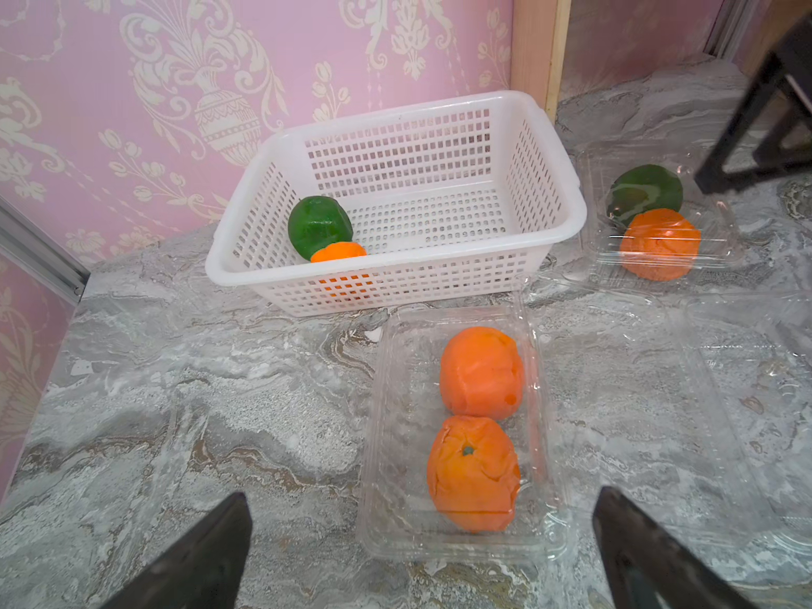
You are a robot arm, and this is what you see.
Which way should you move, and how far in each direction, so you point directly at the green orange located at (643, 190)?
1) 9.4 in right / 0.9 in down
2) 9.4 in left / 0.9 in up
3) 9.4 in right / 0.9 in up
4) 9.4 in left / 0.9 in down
3) 9.4 in right / 0.9 in up
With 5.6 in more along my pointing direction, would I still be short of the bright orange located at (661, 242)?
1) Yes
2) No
1) Yes
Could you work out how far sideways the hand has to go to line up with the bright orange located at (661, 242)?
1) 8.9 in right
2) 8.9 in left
1) 8.9 in right
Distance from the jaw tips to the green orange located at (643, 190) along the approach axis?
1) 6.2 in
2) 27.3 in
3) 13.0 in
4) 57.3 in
3) 13.0 in
